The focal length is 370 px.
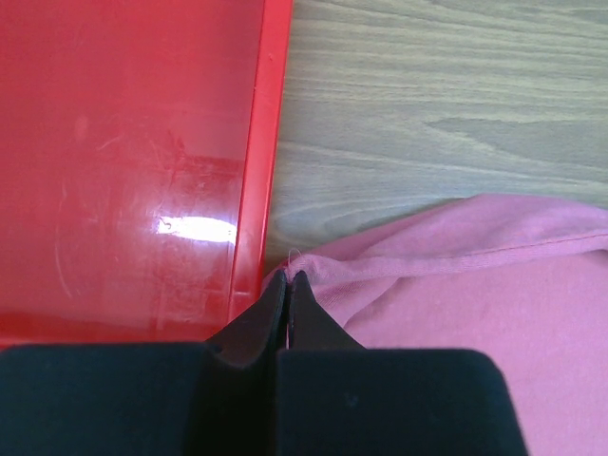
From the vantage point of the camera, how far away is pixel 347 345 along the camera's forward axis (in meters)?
0.08

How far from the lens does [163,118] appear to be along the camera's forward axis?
9.62 inches

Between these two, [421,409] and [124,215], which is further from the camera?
[124,215]

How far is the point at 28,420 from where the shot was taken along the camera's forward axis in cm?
3.0

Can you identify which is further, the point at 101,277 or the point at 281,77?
the point at 101,277

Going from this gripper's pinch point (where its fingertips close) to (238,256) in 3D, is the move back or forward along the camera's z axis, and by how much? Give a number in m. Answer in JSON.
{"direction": "forward", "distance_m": 0.021}

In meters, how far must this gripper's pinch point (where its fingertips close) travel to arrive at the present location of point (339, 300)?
0.10

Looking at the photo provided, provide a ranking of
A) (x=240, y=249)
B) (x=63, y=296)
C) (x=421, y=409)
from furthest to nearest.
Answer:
1. (x=63, y=296)
2. (x=240, y=249)
3. (x=421, y=409)

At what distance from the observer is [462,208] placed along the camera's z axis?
0.26 meters

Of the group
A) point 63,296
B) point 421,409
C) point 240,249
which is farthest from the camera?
point 63,296

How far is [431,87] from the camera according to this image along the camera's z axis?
0.26 metres

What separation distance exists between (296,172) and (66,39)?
6.85 inches

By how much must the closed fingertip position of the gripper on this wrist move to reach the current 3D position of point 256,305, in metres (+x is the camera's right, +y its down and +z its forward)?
(-0.008, 0.002, -0.043)

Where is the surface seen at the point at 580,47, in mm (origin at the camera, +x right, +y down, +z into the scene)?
(202, -136, 271)

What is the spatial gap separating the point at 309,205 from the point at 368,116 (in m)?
0.07

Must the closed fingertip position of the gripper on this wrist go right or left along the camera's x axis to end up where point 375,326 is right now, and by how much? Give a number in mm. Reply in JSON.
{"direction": "right", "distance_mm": 53}

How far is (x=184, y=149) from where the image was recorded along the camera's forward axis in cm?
24.5

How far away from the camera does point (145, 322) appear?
0.785 feet

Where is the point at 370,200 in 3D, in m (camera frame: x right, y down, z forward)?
(0.043, -0.022, 0.255)

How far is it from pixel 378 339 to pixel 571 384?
0.462ft

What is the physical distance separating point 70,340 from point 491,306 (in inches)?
11.06

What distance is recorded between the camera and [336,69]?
257 millimetres

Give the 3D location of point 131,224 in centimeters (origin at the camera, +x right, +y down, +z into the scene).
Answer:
(-11.4, -0.5, 24.1)

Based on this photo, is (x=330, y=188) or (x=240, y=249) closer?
(x=240, y=249)

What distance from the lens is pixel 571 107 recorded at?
0.879ft

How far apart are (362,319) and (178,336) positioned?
0.12 meters

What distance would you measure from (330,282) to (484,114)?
0.533 feet
